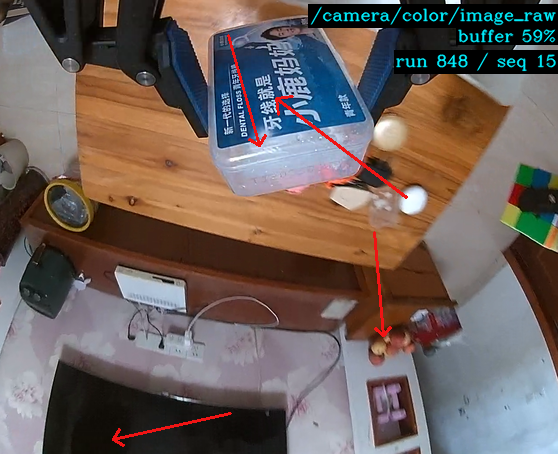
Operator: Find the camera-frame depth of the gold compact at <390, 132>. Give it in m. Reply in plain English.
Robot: The depth of the gold compact at <390, 132> is 0.317 metres.
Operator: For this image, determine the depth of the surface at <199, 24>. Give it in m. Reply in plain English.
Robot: The estimated depth of the surface at <199, 24> from the camera is 0.234 metres.
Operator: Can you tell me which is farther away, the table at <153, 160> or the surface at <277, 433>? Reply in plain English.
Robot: In this photo, of the table at <153, 160> and the surface at <277, 433>, the more distant one is the surface at <277, 433>.
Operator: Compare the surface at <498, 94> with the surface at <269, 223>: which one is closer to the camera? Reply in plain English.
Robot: In this photo, of the surface at <498, 94> and the surface at <269, 223>, the one closer to the camera is the surface at <498, 94>.
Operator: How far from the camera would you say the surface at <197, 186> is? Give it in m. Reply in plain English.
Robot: Judging by eye, the surface at <197, 186> is 0.394 metres from the camera.
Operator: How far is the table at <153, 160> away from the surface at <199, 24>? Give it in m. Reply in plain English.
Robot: The table at <153, 160> and the surface at <199, 24> sit about 0.204 metres from each other.
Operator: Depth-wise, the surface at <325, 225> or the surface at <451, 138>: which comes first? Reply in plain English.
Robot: Of the two, the surface at <325, 225> and the surface at <451, 138>, the one nearest the camera is the surface at <451, 138>.
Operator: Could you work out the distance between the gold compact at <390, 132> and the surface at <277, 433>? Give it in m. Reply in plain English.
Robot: Straight-line distance, the gold compact at <390, 132> to the surface at <277, 433>: 1.198 metres.
